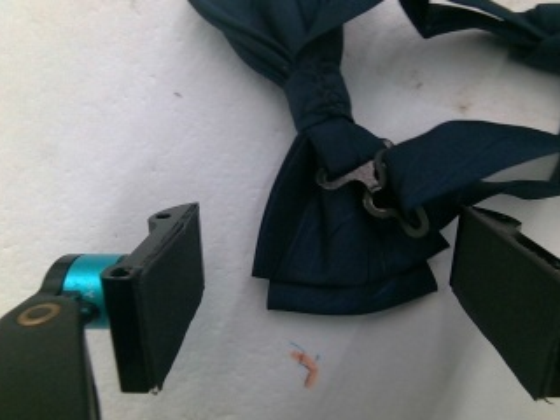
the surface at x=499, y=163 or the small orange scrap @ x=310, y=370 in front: the surface at x=499, y=163
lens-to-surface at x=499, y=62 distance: 11.2 centimeters
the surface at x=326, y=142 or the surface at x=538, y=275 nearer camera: the surface at x=538, y=275
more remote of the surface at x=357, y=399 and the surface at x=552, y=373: the surface at x=357, y=399
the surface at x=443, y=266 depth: 10.8 centimeters
